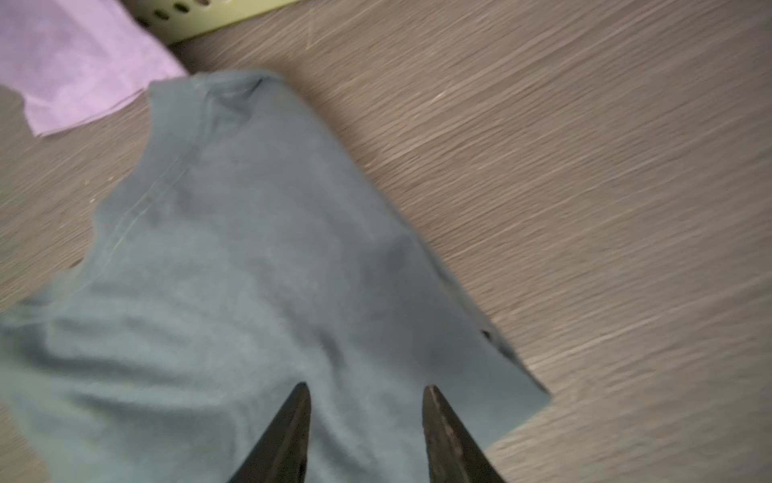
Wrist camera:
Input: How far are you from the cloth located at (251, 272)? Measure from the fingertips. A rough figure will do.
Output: Something like 0.11 m.
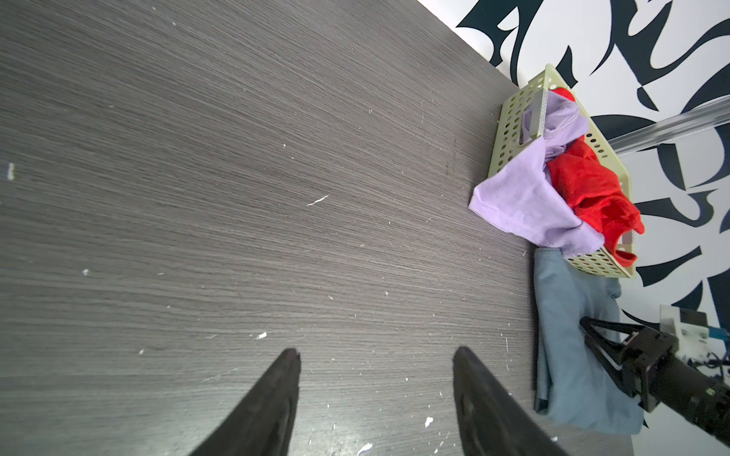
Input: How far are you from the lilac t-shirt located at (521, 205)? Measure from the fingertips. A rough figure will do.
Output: Something like 0.33 m.
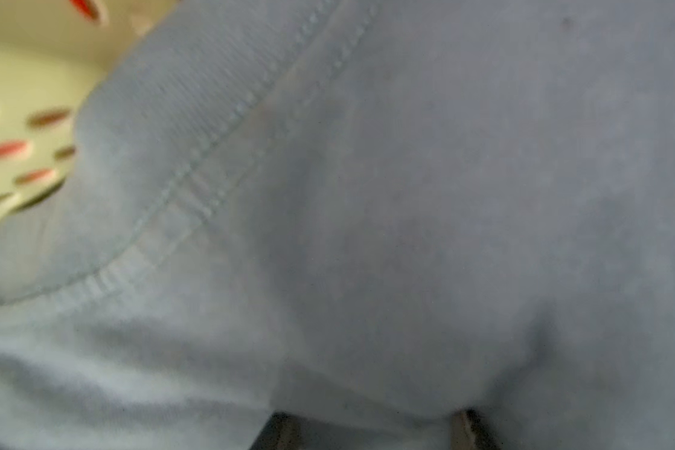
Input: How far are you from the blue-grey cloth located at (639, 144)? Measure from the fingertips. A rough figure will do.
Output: Something like 0.08 m.
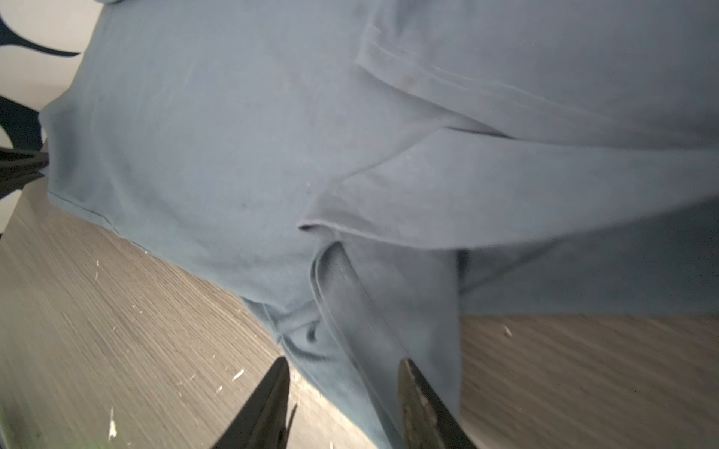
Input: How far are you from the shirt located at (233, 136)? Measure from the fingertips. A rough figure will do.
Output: Something like 0.17 m.
